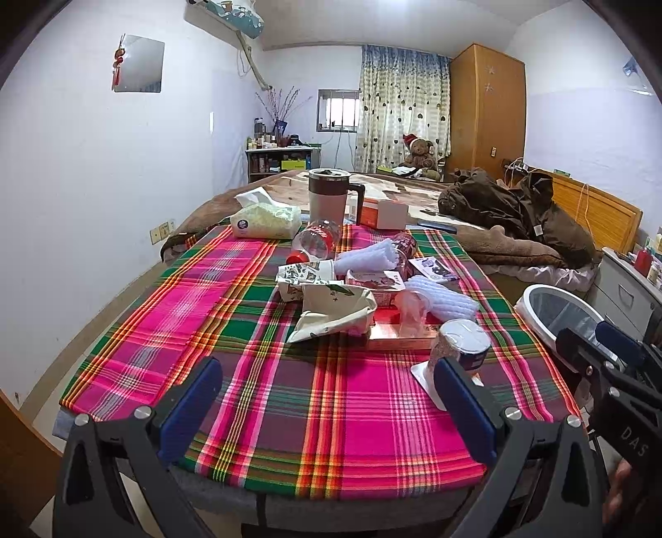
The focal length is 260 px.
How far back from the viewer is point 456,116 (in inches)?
76.38

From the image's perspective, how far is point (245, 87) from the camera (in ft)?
6.102

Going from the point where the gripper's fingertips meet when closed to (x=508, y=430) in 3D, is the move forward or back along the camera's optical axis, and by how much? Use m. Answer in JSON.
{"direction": "back", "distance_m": 0.076}

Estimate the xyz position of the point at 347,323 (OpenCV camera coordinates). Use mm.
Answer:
(18, 35, 230)

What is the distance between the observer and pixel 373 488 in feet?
0.430

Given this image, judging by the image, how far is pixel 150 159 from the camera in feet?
3.534

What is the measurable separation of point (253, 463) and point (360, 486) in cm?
7.7

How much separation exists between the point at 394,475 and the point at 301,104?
10.109 ft

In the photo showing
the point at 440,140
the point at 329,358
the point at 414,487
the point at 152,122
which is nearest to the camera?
the point at 414,487

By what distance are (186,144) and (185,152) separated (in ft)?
0.207

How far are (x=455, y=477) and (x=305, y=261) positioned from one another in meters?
0.310

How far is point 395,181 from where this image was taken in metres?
1.748

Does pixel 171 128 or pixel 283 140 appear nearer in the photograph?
pixel 171 128

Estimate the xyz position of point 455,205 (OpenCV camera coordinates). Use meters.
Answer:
(0.548, -0.341, 0.954)

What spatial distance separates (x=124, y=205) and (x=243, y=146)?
61.78 inches

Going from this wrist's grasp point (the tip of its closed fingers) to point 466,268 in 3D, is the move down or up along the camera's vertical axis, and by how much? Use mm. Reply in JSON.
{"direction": "up", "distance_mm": 67}

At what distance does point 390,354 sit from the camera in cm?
25.1

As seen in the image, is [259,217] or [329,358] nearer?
[329,358]

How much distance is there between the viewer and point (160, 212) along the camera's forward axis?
128.3 centimetres

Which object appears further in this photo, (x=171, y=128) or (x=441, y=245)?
(x=171, y=128)

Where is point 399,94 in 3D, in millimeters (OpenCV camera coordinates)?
(770, -2057, 2096)

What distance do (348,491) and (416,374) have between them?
0.425 ft

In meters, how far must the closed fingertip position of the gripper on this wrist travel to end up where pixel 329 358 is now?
0.119

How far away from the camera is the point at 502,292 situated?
2.416ft

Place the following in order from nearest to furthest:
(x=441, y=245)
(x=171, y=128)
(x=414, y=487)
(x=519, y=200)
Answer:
(x=414, y=487)
(x=441, y=245)
(x=519, y=200)
(x=171, y=128)

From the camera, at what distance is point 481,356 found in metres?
0.174

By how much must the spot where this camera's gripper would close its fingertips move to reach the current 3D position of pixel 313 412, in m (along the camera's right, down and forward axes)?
(-0.011, 0.068, 0.059)
